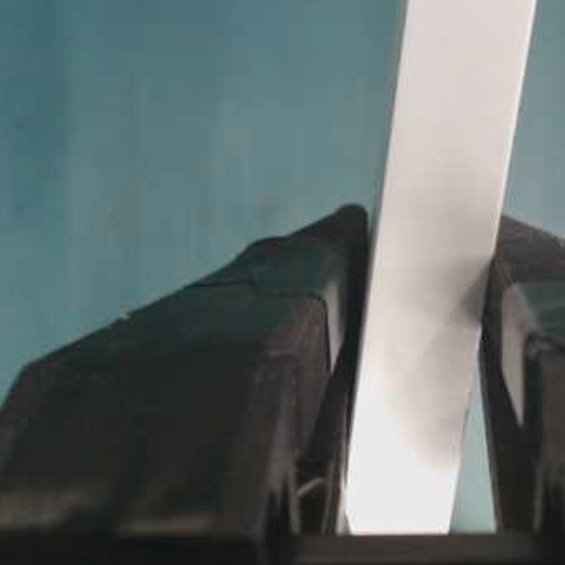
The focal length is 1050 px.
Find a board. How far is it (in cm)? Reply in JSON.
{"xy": [462, 116], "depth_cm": 12.2}
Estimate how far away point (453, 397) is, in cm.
13.4
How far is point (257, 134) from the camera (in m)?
0.433
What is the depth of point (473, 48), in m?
0.120
